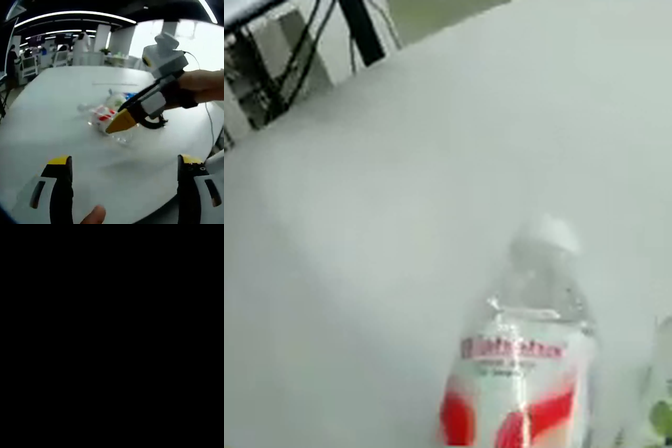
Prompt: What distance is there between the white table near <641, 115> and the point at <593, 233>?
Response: 13.4 cm

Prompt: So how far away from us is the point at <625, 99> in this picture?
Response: 33.5 cm

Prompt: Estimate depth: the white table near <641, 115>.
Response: 31.3 cm

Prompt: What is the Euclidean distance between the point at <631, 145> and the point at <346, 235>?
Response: 20.7 cm

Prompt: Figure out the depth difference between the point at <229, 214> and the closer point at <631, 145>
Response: 5.1 cm

